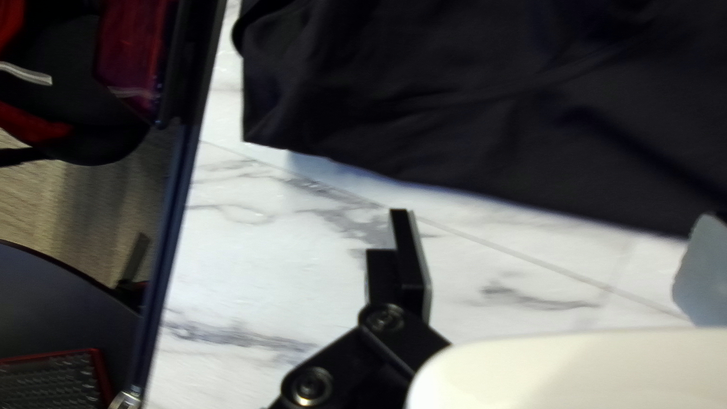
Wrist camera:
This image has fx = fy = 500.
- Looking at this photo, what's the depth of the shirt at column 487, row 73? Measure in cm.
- Approximately 30.2 cm
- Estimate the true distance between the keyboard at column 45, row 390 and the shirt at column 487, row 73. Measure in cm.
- Approximately 81.0 cm
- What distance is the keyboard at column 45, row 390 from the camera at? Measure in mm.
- Approximately 745 mm
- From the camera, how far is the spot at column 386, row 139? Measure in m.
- Approximately 0.316 m
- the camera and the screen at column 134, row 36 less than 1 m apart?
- Yes
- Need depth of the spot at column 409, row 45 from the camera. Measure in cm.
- Approximately 29.8 cm
